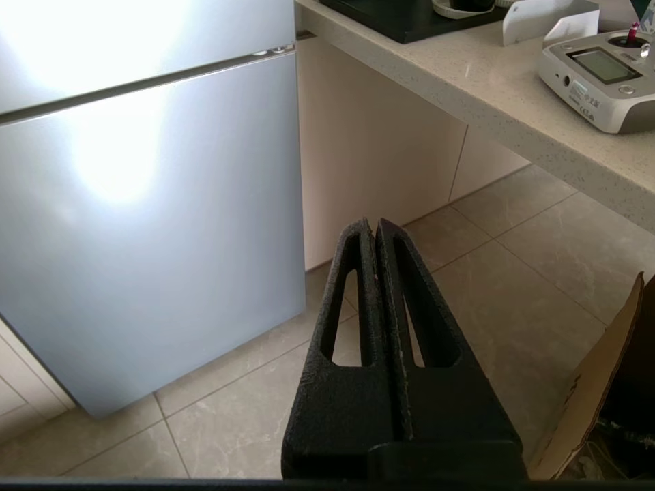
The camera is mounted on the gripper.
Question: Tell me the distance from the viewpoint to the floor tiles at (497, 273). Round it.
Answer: 141 cm

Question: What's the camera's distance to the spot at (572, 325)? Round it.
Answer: 128 cm

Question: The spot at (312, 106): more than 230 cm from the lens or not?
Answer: No

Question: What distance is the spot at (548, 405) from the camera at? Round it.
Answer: 113 cm

